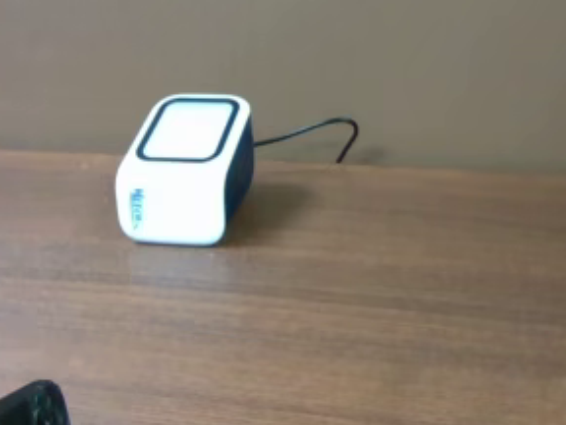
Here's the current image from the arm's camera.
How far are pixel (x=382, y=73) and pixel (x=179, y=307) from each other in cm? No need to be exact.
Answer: Approximately 30 cm.
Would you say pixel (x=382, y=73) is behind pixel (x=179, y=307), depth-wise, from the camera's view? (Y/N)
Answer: Y.
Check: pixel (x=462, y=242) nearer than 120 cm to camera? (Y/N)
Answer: Y.
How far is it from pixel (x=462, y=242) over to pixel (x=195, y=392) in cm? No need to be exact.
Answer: About 23 cm, straight-line.
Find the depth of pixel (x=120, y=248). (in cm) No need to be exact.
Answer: About 53 cm.
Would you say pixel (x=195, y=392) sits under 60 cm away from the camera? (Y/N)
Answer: Y.
